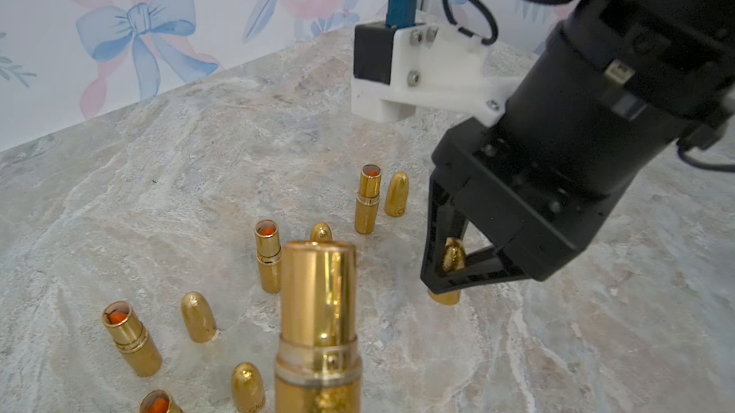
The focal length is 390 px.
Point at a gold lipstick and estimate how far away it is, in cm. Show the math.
Location: (316, 357)
Endpoints: (276, 393), (359, 393)
Size in pixels = 359 − 276 = 83 px
True size ≈ 1.7 cm
Distance from the camera = focal length × true size / size in pixels = 390 × 1.7 / 83 = 8.0 cm
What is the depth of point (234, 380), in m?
0.221
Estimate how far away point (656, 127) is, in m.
0.134
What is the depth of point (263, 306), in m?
0.295
